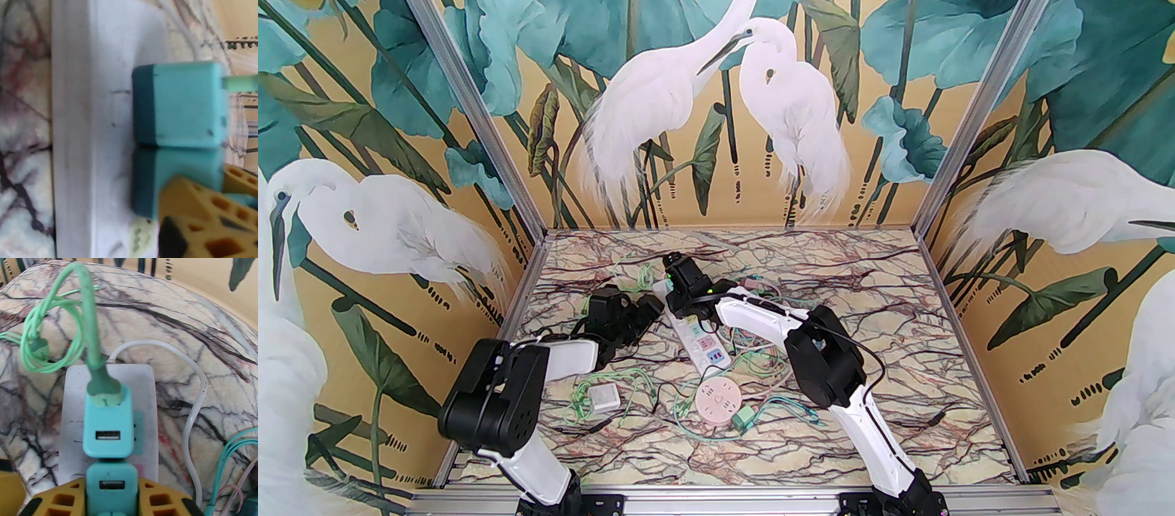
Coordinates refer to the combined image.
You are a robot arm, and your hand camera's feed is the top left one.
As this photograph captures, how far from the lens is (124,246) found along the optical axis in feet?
0.509

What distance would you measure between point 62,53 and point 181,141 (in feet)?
0.228

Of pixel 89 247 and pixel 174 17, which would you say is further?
pixel 174 17

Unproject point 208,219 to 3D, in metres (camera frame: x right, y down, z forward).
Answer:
(0.033, 0.036, 0.105)

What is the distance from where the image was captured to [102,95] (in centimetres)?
12.4

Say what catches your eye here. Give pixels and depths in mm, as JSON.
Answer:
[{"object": "strip", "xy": [93, 138], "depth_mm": 123}, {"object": "held plug", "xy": [168, 175], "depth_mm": 139}]

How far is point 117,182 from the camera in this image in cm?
14.0

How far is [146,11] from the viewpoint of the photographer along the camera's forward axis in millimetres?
151

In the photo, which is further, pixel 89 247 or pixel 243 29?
pixel 243 29

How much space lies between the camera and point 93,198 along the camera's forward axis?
5.01 inches

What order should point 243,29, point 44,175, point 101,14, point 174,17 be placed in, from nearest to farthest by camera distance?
point 101,14 → point 44,175 → point 174,17 → point 243,29

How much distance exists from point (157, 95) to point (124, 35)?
0.033 metres

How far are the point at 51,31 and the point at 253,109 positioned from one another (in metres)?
0.750

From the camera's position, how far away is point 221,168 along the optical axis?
138mm

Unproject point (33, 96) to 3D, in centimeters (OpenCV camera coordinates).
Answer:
(-4.4, -1.5, 12.7)

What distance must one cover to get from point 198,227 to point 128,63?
0.279ft

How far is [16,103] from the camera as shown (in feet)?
0.391

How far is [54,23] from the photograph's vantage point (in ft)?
0.416
